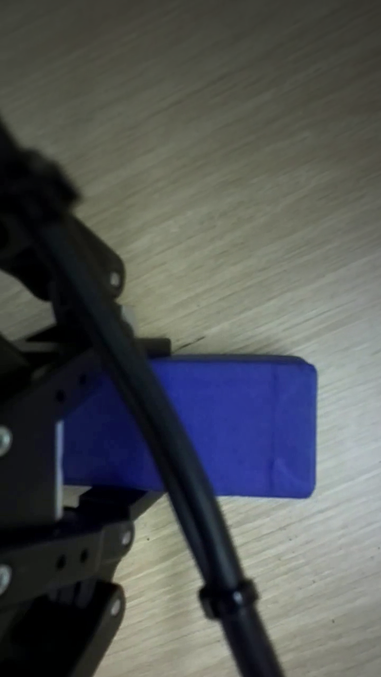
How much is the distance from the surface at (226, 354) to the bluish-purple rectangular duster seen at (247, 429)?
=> 43 mm
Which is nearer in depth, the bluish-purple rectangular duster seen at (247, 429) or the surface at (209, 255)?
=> The bluish-purple rectangular duster seen at (247, 429)
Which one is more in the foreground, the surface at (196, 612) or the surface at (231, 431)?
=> The surface at (231, 431)
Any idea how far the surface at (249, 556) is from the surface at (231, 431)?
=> 67 mm
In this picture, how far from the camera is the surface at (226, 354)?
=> 170 mm
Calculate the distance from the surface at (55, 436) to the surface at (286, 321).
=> 111 mm
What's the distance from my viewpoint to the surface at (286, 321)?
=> 169 mm
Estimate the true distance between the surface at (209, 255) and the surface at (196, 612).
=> 155 mm
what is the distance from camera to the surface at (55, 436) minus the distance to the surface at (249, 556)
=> -71 mm
